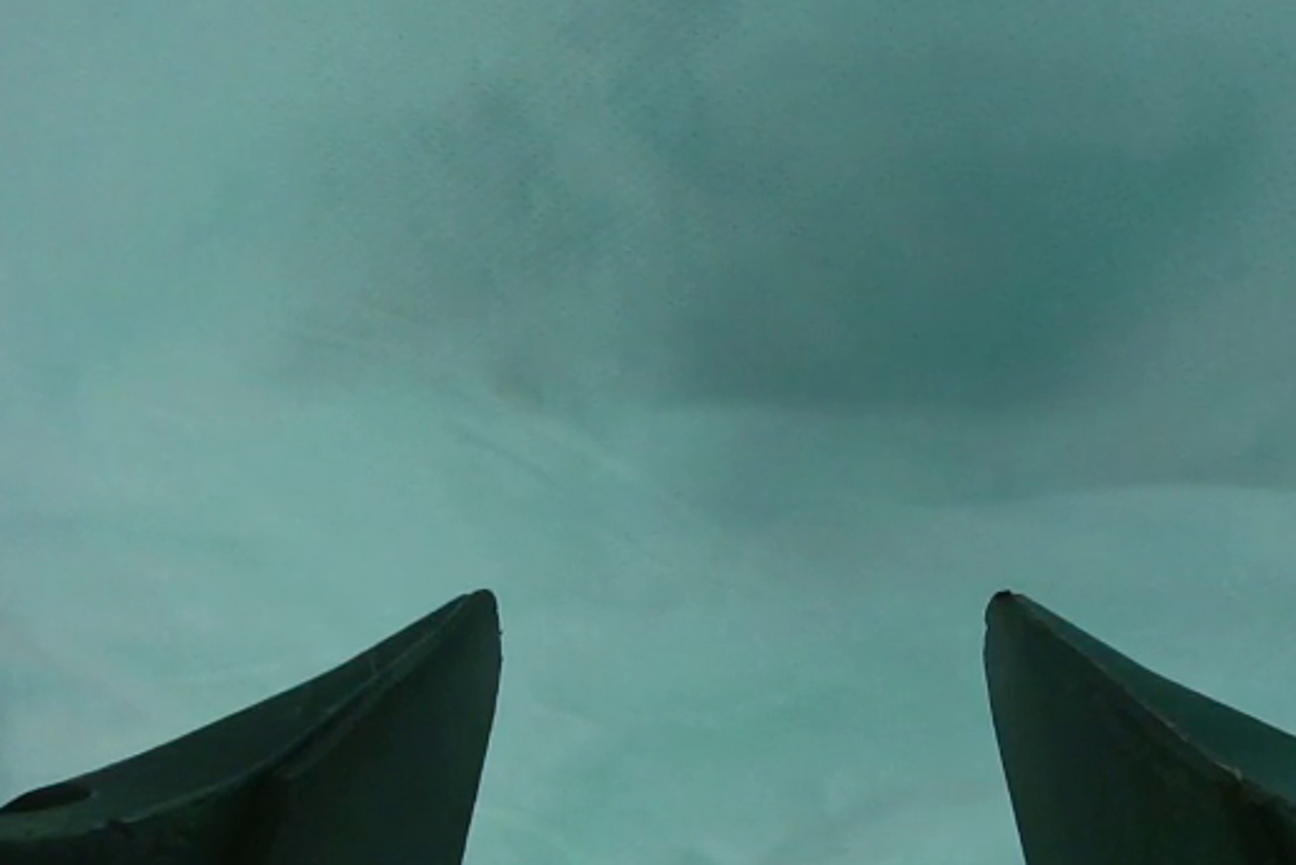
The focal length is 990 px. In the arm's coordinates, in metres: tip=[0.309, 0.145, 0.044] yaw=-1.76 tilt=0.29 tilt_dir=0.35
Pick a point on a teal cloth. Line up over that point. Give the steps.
Teal cloth: at (748, 274)
Going straight down, the gripper lands at: (774, 473)
Offset right in the picture ≈ -0.004 m
Offset up in the picture ≈ 0.039 m
Picture right, in the arm's axes = (cos(yaw), sin(yaw)) = (cos(-1.76), sin(-1.76)) = (-0.188, -0.982)
Picture up, in the arm's axes = (-sin(yaw), cos(yaw)) = (0.982, -0.188)
Move = offset right × picture right + offset up × picture up = -0.004 × (-0.188, -0.982) + 0.039 × (0.982, -0.188) = (0.039, -0.003) m
New position = tip + move = (0.309, 0.145) + (0.039, -0.003) = (0.348, 0.142) m
Distance to move = √(0.039² + (-0.003)²) = 0.039 m
Lined up to begin with (within 0.02 m)? 0.039 ≥ 0.02, so no
